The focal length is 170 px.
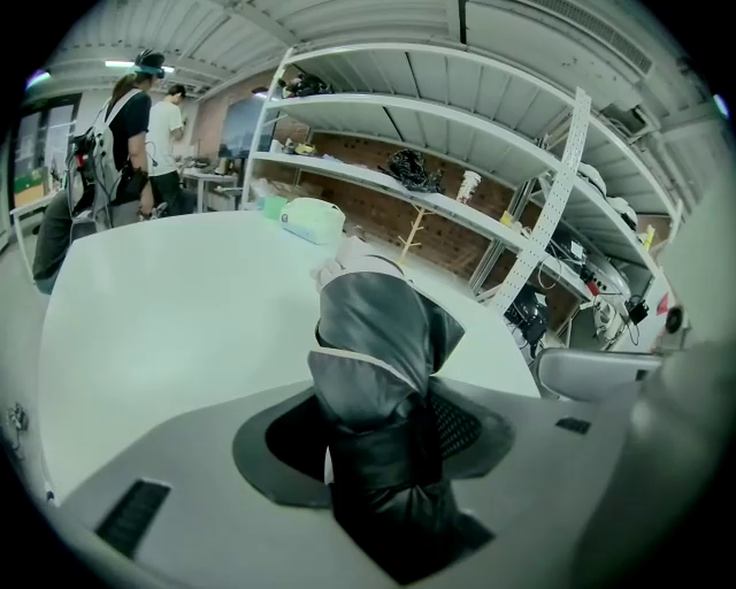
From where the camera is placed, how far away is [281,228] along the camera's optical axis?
39.9 cm

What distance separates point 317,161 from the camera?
33.56 inches

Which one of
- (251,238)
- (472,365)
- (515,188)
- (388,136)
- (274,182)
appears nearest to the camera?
(472,365)

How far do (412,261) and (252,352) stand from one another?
3.792 feet

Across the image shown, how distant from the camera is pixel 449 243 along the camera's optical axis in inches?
52.65

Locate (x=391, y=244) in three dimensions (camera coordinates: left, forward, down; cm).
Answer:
(-17.3, 143.2, -41.4)

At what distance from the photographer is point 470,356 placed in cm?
22.5

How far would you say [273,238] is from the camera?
13.02 inches

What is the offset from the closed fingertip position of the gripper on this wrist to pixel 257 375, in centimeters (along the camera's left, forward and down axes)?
(9.4, 0.1, 0.9)

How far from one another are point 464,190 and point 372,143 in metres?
1.049

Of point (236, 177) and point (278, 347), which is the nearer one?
point (278, 347)

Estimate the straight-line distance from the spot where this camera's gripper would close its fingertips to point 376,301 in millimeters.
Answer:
54

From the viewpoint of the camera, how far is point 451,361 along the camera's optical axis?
203mm

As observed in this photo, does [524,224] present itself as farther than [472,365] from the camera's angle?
Yes

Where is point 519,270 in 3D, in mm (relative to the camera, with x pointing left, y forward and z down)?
(-703, 675, -107)

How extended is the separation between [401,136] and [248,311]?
5.010 feet

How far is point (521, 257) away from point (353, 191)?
1.418m

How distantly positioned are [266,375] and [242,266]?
0.591ft

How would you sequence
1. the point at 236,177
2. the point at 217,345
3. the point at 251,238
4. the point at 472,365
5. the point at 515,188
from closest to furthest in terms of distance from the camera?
the point at 217,345
the point at 472,365
the point at 251,238
the point at 515,188
the point at 236,177

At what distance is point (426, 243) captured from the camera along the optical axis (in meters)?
1.412

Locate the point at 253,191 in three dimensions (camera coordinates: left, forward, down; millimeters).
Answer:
(981, 1166, -852)

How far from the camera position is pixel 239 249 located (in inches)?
9.92

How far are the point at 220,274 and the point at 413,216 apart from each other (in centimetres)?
145.4

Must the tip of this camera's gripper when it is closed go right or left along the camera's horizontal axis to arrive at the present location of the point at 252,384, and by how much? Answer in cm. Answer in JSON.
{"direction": "left", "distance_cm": 9.4}

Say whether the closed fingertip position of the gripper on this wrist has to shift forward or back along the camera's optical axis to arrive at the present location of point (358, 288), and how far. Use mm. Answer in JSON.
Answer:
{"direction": "back", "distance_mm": 21}

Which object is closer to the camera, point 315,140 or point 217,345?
point 217,345

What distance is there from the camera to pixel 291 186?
124.8cm
